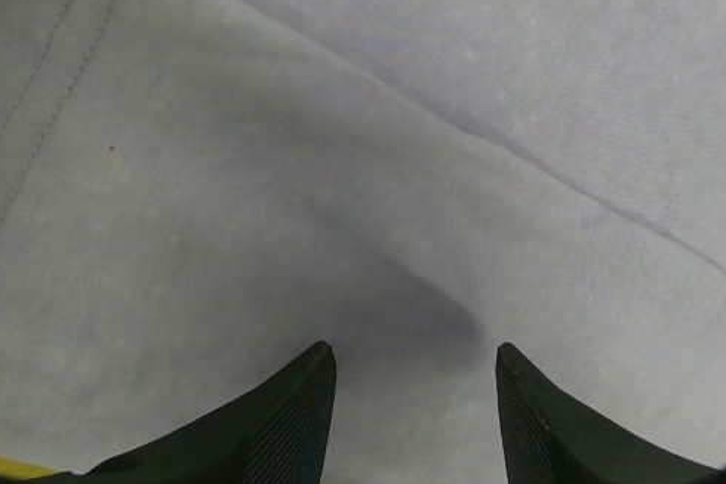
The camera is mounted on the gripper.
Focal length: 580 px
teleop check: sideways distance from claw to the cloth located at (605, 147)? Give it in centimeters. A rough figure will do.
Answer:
Right by 5 cm
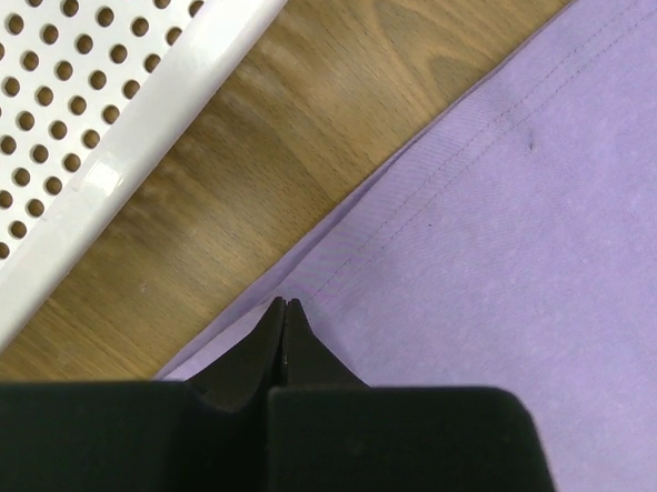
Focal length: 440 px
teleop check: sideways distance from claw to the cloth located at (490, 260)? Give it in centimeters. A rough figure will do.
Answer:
Right by 8 cm
